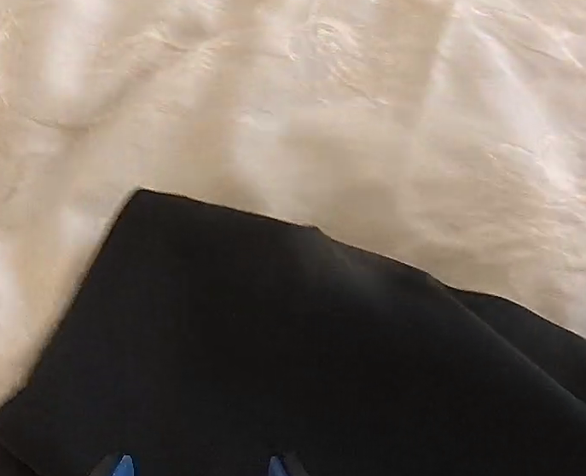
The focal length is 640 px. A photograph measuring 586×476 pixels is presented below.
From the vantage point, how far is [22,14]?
326 millimetres

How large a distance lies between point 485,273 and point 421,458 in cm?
8.8

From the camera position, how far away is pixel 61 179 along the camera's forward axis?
0.294m

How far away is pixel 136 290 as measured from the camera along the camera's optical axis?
0.258 m

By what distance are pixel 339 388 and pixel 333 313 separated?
0.031 metres

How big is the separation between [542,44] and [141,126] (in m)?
0.216

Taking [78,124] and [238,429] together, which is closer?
[238,429]

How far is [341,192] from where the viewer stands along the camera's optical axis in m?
0.285

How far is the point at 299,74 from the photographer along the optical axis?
0.312m

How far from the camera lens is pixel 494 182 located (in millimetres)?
280

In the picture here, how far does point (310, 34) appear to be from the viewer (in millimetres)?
323

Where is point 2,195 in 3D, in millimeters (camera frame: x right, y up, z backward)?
(-142, 24, -293)

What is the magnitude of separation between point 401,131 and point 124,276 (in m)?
0.143

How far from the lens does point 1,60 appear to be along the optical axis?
31.3cm

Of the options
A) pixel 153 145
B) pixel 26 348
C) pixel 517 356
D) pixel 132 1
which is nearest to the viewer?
pixel 517 356

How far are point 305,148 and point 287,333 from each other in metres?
0.093

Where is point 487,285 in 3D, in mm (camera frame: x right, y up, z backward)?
(83, -18, -262)

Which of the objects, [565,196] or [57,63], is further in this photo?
[57,63]

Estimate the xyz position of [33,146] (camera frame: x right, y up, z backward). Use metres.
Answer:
(-0.128, 0.049, -0.300)

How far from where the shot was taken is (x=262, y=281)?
25.8cm

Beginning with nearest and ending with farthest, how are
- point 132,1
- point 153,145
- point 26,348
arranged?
point 26,348 < point 153,145 < point 132,1

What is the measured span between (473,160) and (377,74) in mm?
66
